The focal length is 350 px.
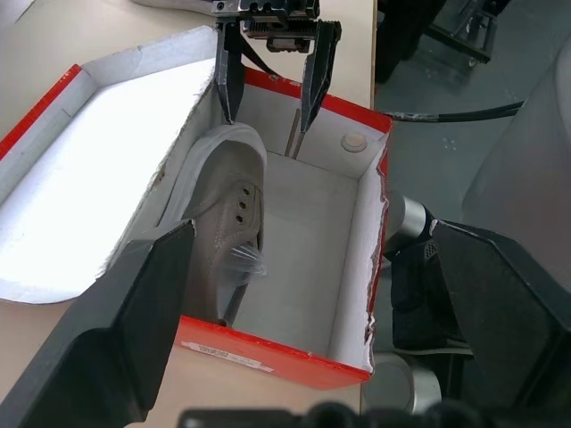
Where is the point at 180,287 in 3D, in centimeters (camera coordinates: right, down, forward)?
(-2.7, 1.8, 8.9)

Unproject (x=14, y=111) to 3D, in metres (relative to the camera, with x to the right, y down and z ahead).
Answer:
(-0.205, -0.079, 0.264)

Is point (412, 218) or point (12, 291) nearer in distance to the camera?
point (12, 291)

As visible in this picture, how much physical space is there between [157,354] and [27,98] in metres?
0.288

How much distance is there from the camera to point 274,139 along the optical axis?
0.301 metres

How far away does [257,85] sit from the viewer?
26.2 cm

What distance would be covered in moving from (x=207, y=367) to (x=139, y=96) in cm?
19.1

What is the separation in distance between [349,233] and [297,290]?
0.067 metres

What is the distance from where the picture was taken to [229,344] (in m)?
0.182

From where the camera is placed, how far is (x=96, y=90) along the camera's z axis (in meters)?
0.281

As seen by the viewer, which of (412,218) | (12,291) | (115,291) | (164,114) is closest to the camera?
(115,291)

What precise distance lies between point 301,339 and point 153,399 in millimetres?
181

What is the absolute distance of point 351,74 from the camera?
1.264 ft

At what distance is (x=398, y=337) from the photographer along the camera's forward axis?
0.394 metres

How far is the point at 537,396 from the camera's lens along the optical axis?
0.207 feet

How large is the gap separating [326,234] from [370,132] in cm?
8.7

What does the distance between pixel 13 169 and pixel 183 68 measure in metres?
0.130

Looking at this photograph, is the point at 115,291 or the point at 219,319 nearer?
the point at 115,291

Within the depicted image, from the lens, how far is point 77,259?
165 mm

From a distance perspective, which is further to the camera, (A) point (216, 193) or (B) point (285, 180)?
(B) point (285, 180)

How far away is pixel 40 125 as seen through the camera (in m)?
0.233

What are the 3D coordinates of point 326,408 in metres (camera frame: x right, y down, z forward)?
(0.006, 0.030, 0.054)

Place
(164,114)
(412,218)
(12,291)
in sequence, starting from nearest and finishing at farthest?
1. (12,291)
2. (164,114)
3. (412,218)
